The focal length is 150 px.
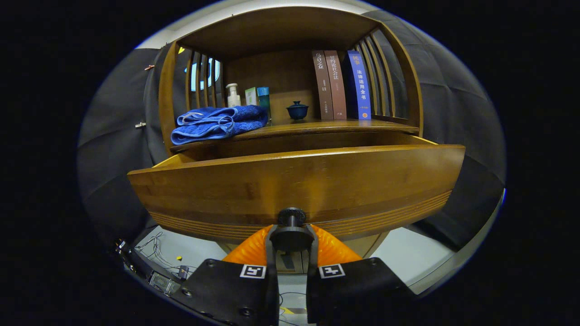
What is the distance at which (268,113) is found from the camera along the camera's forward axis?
0.44m

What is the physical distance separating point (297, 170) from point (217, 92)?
556mm

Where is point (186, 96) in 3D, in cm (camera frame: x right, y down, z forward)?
(-29.4, -22.8, 27.3)

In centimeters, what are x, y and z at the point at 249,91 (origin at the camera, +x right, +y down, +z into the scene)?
(-14.7, -29.6, 41.5)

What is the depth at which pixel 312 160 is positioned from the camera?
0.407 feet

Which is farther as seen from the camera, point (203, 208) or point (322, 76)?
point (322, 76)

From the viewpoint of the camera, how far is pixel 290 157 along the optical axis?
12.3cm

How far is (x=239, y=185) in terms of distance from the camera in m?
0.13

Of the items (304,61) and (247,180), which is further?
(304,61)

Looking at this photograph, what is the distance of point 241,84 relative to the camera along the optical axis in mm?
474

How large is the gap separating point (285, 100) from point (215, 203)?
19.83 inches

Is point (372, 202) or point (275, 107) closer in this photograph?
point (372, 202)

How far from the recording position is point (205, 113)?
0.28 m

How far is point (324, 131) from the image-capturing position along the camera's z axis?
0.23 meters

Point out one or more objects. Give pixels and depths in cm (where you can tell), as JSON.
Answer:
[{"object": "dark blue lidded cup", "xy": [297, 111], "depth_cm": 41.7}, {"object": "folded blue towel", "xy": [217, 123]}, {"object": "countertop", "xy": [317, 127], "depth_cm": 23.6}, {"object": "white pump bottle", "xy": [233, 95], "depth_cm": 40.3}, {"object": "wooden drawer", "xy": [294, 181], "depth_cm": 13.2}, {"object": "blue-capped container", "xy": [263, 97], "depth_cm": 40.7}]

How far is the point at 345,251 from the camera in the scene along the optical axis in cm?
8.6

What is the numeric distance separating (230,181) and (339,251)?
11.6 cm

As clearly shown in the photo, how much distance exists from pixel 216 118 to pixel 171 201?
7.11 inches
